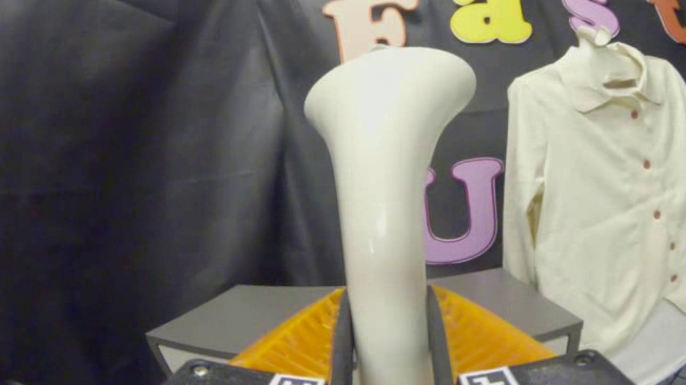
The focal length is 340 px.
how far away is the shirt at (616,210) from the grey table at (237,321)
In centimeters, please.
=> 58.4 cm
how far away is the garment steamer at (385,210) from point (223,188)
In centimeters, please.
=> 59.3 cm
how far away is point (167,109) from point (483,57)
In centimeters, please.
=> 77.0 cm
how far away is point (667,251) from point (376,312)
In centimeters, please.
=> 57.9 cm
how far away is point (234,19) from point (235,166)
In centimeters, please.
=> 46.3 cm
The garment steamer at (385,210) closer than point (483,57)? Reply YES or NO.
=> YES
